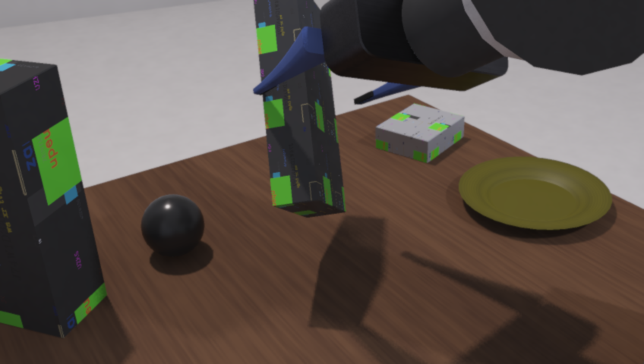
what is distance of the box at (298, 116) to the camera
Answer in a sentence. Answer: The box at (298, 116) sits 57.6 cm from the camera.
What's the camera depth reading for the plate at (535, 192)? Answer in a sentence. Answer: By my estimate, the plate at (535, 192) is 75.4 cm from the camera.
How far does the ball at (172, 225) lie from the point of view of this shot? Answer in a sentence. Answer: By my estimate, the ball at (172, 225) is 64.9 cm from the camera.
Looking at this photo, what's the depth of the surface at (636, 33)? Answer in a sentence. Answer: The surface at (636, 33) appears at a camera distance of 34.6 cm.
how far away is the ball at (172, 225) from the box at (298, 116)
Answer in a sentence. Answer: The Euclidean distance from the box at (298, 116) to the ball at (172, 225) measures 16.1 cm.
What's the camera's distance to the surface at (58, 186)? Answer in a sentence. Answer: By my estimate, the surface at (58, 186) is 55.5 cm from the camera.
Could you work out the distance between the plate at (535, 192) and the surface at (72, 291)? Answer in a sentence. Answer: The estimated distance from the surface at (72, 291) to the plate at (535, 192) is 45.1 cm.
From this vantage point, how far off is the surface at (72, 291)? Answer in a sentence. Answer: The z-distance from the camera to the surface at (72, 291) is 58.9 cm.
